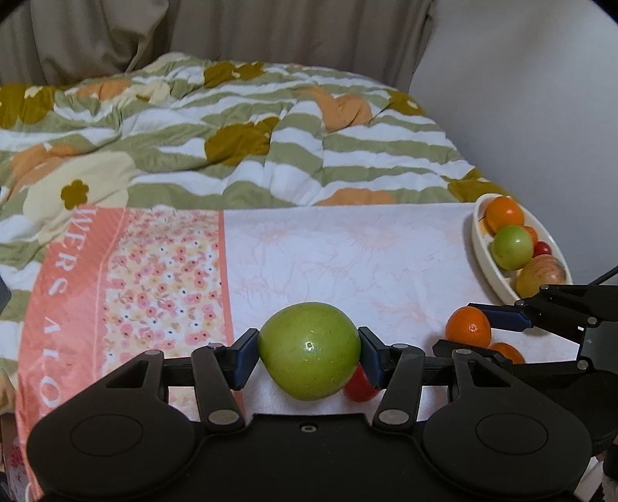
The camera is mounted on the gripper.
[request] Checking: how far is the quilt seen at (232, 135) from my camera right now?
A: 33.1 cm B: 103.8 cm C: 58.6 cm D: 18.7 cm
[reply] C
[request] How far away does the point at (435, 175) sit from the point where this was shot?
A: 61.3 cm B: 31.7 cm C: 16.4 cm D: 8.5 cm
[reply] A
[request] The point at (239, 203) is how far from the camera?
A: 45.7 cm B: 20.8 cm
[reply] A
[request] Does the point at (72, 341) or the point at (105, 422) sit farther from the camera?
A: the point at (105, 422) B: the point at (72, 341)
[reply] B
